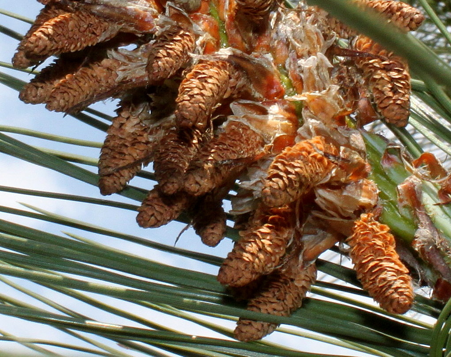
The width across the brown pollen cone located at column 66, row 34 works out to 0.008 metres.
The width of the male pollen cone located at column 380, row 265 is 0.008 metres.
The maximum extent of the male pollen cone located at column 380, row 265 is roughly 0.020 metres.
